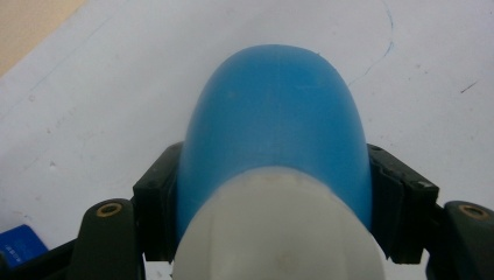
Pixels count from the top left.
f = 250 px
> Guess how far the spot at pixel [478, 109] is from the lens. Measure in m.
about 0.212 metres
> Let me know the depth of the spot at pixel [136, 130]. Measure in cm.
about 23.1 centimetres
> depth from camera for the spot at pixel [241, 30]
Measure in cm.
about 21.9 centimetres
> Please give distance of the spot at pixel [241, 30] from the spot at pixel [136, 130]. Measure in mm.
about 129 millimetres
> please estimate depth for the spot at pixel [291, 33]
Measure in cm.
about 21.6 centimetres
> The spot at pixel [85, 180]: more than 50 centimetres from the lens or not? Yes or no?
no
